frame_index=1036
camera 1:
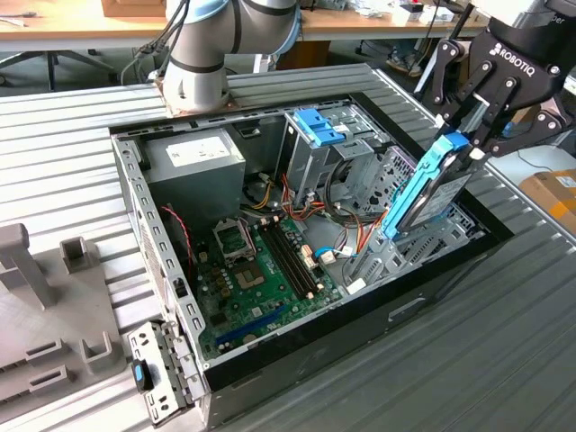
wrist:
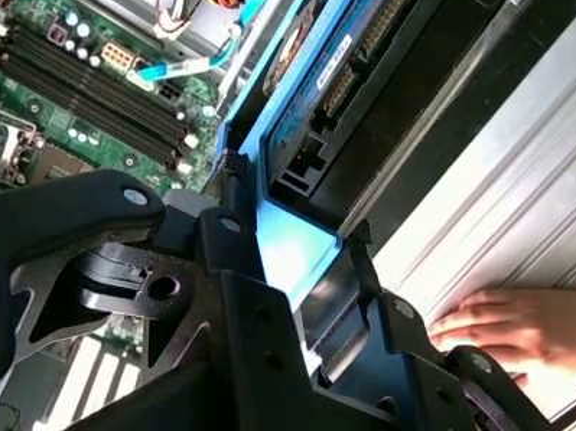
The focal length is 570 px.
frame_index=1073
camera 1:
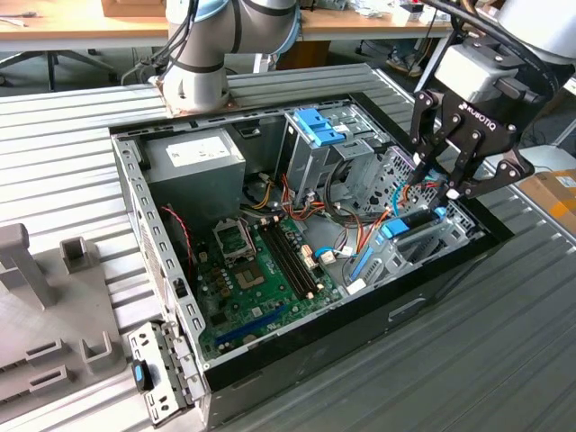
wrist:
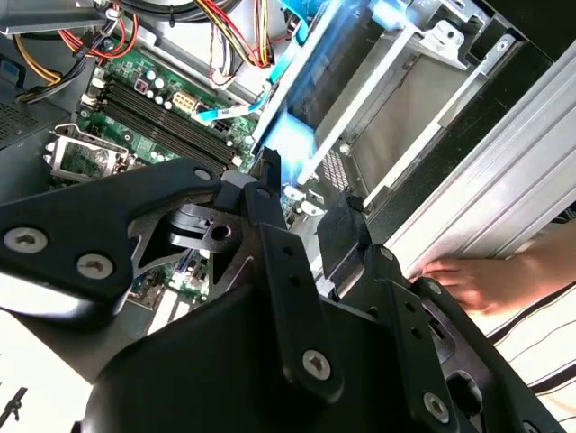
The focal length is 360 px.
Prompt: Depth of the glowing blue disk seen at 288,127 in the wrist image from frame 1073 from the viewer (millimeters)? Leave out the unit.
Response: 204

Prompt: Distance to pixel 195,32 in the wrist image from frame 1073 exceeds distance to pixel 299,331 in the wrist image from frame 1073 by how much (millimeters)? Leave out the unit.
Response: 250

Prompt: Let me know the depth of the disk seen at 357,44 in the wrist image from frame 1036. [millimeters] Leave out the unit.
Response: 130

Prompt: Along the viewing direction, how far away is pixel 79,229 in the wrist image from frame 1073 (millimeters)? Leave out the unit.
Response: 70

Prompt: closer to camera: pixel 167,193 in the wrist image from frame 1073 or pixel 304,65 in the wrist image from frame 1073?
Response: pixel 167,193 in the wrist image from frame 1073

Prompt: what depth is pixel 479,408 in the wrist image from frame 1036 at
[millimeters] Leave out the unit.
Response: 112

